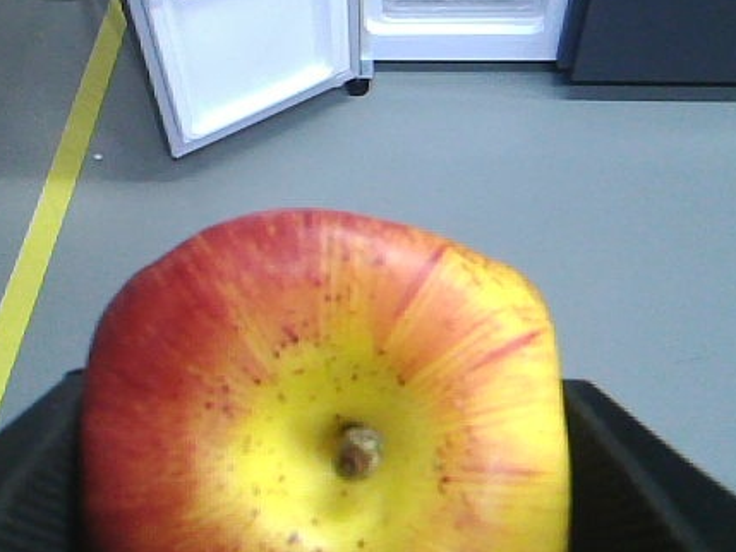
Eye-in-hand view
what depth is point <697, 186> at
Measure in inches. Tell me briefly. From the lens, point <697, 186> is about 56.6in away.
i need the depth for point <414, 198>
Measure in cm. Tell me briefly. Relative to the camera, point <414, 198> sits at a depth of 143.5cm.
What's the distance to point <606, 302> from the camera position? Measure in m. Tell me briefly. The z-distance from the camera to point <606, 302> is 1.311m.
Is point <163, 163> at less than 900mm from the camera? Nope.
